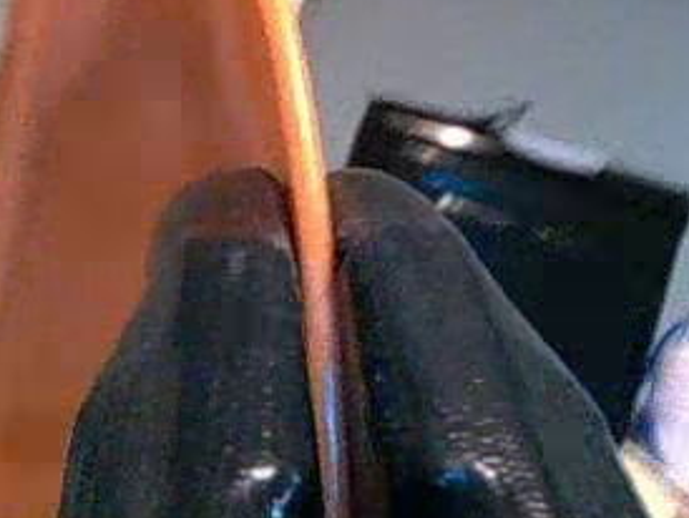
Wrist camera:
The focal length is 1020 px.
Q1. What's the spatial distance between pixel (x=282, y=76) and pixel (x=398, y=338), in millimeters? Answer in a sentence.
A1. It's about 28 mm.

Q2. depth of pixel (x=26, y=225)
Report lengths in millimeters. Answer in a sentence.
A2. The depth is 188 mm.

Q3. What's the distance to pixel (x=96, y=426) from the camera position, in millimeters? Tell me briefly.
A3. About 67 mm.

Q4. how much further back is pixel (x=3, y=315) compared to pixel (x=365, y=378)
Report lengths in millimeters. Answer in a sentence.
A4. Pixel (x=3, y=315) is 122 mm farther back.

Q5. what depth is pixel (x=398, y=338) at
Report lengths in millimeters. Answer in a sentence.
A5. I'd say 69 mm.

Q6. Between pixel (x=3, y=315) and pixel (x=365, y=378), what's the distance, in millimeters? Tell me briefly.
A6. Around 139 mm.

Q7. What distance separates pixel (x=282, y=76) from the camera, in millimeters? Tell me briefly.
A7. 86 mm.

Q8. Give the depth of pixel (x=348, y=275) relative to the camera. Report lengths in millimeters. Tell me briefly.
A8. Looks like 75 mm.

